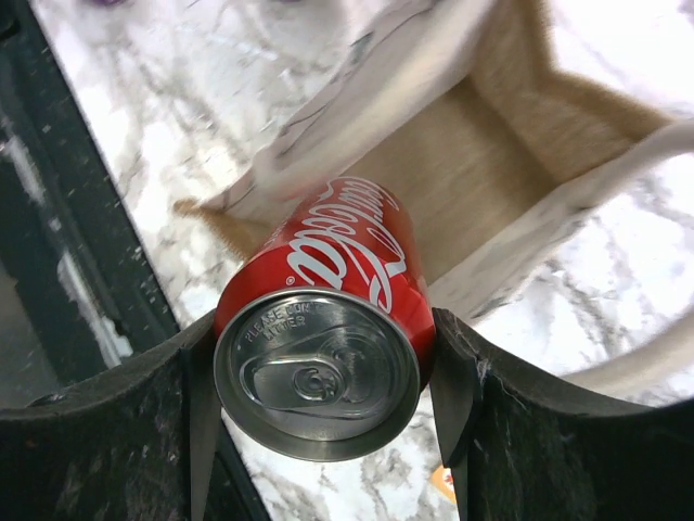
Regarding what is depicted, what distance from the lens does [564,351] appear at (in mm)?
345

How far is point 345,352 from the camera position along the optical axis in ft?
0.35

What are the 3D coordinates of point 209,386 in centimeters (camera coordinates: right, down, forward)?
(-3.8, 3.4, 11.5)

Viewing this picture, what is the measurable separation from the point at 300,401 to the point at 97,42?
0.40m

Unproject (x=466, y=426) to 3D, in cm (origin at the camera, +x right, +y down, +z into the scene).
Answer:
(2.6, 3.7, 9.6)

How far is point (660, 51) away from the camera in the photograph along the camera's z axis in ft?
1.07

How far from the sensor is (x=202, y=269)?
369 mm

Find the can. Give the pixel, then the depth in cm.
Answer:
(336, 250), 11.2 cm

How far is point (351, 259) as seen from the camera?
0.362 feet

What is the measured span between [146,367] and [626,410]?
3.53 inches

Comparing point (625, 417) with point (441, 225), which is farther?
point (441, 225)

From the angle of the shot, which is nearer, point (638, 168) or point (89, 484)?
point (89, 484)

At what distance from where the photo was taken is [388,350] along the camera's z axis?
0.11m

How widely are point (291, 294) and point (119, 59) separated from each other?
370 millimetres

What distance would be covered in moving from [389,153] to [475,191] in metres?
0.08

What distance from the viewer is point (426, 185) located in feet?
1.14

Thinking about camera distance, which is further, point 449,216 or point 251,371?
point 449,216

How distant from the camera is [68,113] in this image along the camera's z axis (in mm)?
372
